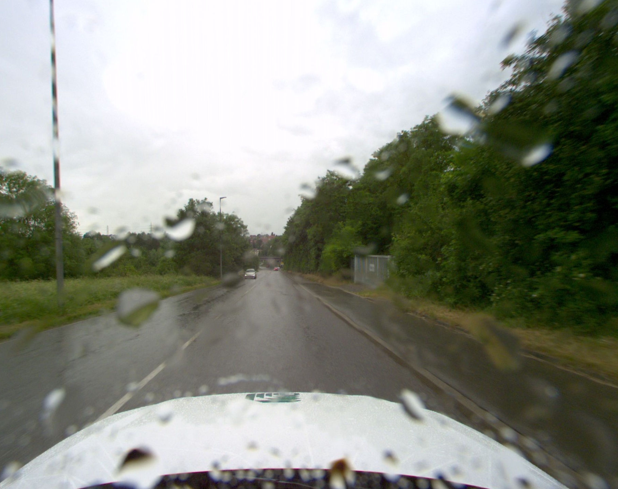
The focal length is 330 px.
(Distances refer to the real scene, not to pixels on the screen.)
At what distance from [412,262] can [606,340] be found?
9.16 metres

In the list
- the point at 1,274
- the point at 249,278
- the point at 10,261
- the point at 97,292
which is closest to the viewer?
the point at 97,292

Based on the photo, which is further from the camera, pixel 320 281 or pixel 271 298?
pixel 320 281

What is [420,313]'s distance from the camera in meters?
10.6

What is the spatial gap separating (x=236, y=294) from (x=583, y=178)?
15.1m

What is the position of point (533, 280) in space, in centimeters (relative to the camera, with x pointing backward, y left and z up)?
(-773, -471, -78)

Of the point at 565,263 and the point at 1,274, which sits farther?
the point at 1,274

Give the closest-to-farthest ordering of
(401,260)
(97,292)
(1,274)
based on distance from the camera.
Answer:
(97,292), (401,260), (1,274)

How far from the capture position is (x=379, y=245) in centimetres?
4921

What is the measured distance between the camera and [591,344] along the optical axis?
5.95 metres

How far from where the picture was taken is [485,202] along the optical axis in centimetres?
1087

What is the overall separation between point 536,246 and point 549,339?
2.09 meters

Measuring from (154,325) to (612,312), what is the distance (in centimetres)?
967

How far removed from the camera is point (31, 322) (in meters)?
7.68

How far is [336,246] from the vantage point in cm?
2787

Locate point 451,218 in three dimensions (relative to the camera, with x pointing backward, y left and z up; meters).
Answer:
(-12.78, -4.99, 0.88)

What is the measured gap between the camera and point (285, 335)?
23.7 ft

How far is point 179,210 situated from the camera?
39.3m

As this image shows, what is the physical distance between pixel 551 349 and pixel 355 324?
12.1 ft

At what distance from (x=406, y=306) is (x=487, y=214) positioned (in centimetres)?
365

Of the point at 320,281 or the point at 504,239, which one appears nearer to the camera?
the point at 504,239

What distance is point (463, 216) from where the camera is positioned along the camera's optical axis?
40.9 ft

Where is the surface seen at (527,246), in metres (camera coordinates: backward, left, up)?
(-8.01, -4.73, -0.09)
